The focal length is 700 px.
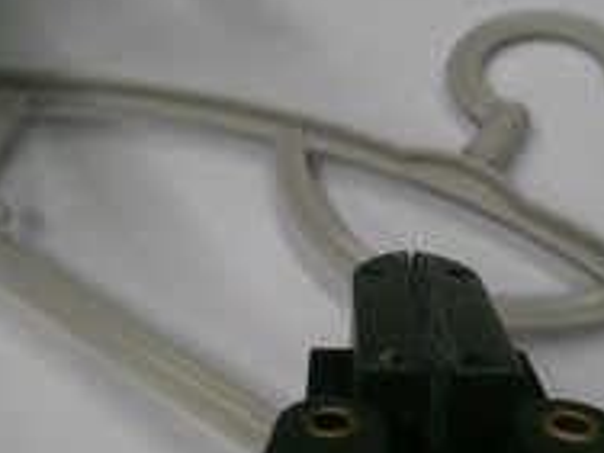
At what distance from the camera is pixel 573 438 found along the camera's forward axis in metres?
0.068

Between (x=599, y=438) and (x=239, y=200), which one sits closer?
(x=599, y=438)

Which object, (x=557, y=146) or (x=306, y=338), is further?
(x=557, y=146)

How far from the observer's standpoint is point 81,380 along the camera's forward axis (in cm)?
19.6

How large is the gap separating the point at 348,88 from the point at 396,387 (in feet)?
0.614

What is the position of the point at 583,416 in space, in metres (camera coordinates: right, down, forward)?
(0.030, 0.020, 0.072)

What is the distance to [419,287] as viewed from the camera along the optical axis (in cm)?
10.0

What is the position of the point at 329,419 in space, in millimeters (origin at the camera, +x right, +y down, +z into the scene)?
(3, 21, 74)

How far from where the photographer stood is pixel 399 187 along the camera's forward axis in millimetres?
220

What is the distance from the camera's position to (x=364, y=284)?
0.331ft

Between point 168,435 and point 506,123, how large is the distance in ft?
0.445

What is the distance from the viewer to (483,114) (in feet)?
0.751

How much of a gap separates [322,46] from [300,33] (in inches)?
0.50

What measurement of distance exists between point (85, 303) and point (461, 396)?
0.516ft

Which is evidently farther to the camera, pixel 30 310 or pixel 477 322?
pixel 30 310

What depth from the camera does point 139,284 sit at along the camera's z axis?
21.3 centimetres

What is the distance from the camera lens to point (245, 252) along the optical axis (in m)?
0.215
